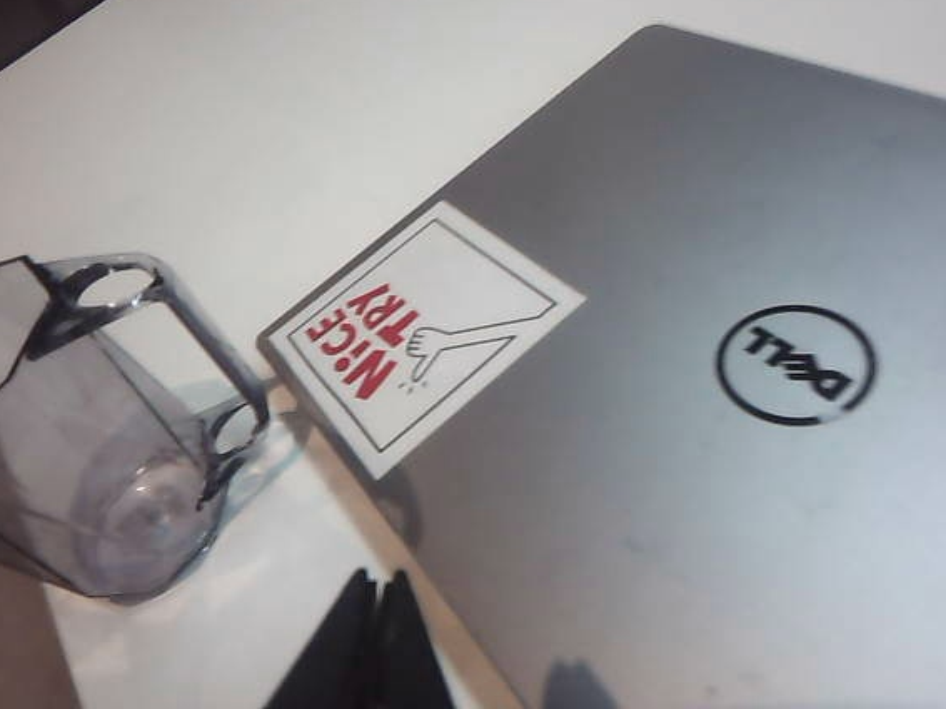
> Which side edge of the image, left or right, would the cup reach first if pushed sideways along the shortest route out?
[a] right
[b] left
[b]
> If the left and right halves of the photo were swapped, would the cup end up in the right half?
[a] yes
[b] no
[a]
